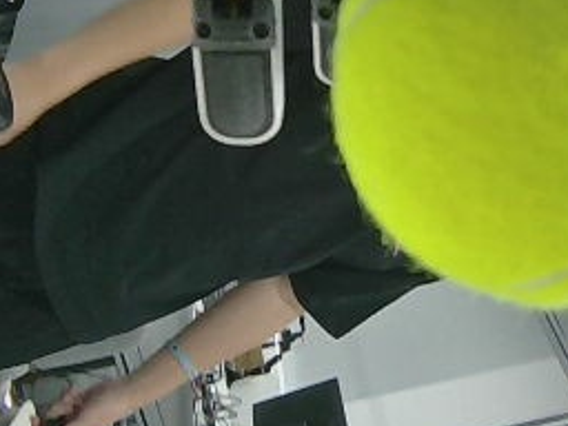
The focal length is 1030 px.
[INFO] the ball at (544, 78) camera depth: 15.2 centimetres
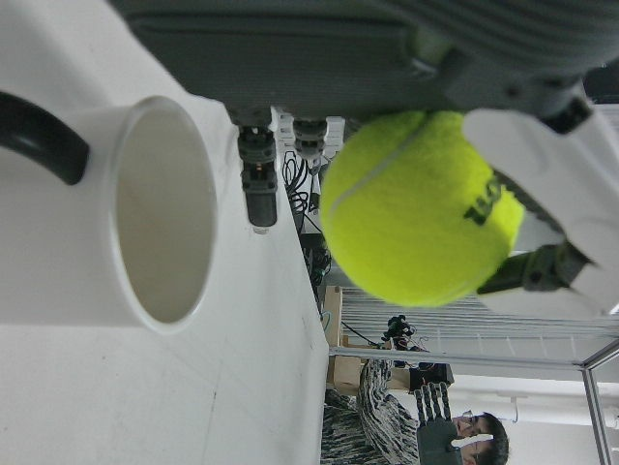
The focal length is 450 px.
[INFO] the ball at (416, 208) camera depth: 13.3 centimetres
